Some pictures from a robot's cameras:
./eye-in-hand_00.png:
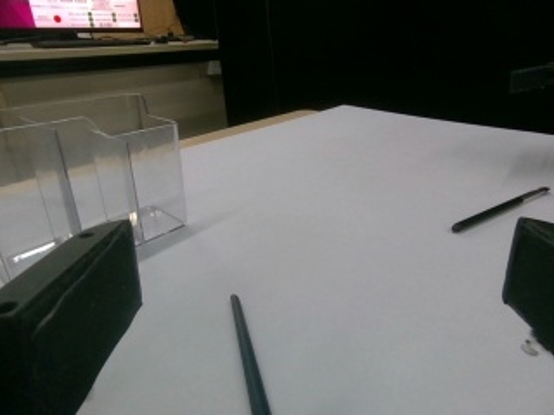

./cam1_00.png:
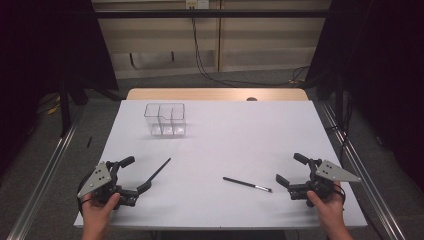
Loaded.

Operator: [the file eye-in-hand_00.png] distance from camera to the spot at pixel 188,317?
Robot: ~0.219 metres
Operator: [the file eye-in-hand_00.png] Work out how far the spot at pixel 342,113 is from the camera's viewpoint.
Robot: ~0.688 metres
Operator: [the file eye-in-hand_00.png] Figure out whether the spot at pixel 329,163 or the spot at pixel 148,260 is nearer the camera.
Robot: the spot at pixel 148,260
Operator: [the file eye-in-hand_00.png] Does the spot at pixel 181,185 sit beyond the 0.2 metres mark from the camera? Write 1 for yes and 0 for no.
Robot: 1
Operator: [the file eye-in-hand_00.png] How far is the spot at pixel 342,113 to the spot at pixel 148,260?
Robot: ~0.514 metres
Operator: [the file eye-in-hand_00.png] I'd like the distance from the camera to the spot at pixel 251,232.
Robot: ~0.306 metres
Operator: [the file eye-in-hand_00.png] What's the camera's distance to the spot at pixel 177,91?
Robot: ~1.812 metres
